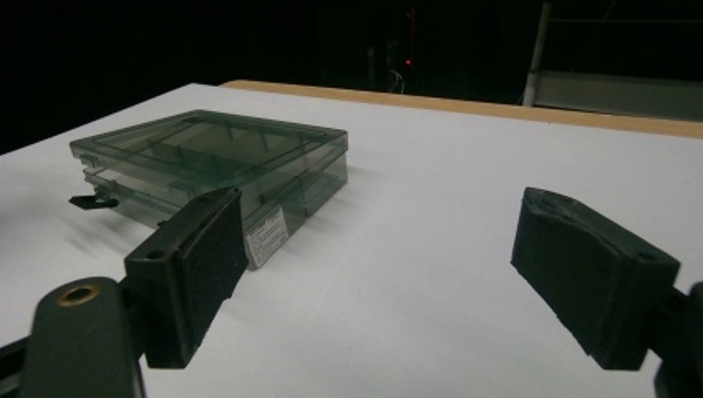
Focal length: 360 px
How much extra distance from the camera does point (214,65) have compared with point (115,169)?
About 916mm.

nearer the camera? point (286,367) or point (193,286)
Point (193,286).

What's the distance to point (635,60) from the camera position?
About 1306mm.

How far into the scene is point (523,335), counting from the camera?
About 185mm.

Roughly how far is point (635,60) from point (286,367) in the actual scene?
About 1663mm.

Quick one: depth of point (257,93)?
About 578mm.

distance from point (523,335) to point (257,93)?
About 518mm.

